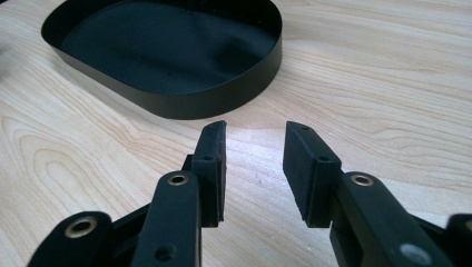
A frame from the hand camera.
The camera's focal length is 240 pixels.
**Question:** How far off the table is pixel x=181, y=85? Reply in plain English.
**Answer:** Its height is 0.0 cm.

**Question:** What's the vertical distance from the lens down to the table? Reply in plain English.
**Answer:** It's 14.4 cm up.

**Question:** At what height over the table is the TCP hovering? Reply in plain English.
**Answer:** The tips are 5.0 cm up.

